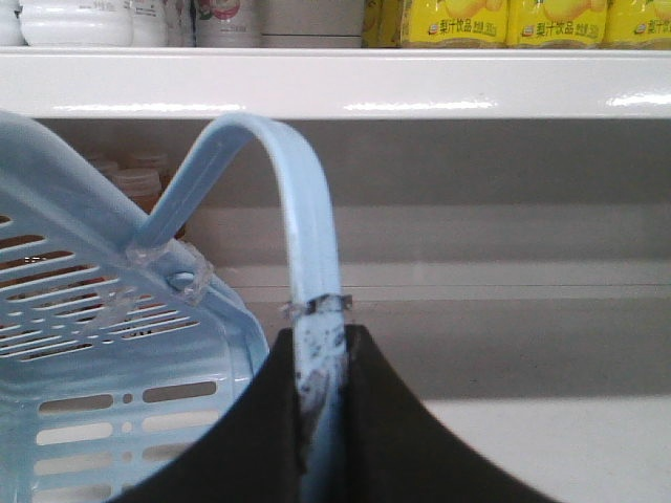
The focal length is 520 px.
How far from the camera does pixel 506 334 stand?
59.7 cm

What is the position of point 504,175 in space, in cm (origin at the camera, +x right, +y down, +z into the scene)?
(21.1, -6.1, 60.9)

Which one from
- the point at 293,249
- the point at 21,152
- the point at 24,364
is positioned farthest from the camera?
the point at 24,364

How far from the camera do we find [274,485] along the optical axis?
0.201 feet

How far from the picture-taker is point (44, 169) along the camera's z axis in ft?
0.447

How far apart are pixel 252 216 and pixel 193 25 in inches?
8.62

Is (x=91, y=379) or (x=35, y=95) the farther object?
(x=91, y=379)

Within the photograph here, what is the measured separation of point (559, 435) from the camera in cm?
44.1

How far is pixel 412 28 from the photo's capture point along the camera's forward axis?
324mm

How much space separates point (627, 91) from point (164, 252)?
0.715ft

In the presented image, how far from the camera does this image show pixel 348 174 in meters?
0.600

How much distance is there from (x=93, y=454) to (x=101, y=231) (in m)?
0.243

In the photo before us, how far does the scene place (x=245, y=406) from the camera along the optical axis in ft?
0.273

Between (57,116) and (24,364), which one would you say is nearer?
(57,116)

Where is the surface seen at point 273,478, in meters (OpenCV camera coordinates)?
(-0.006, 0.030, 0.063)

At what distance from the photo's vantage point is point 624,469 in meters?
0.406

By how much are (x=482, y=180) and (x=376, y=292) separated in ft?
0.614

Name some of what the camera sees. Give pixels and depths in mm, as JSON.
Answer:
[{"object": "light blue basket", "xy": [93, 345], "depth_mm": 284}]
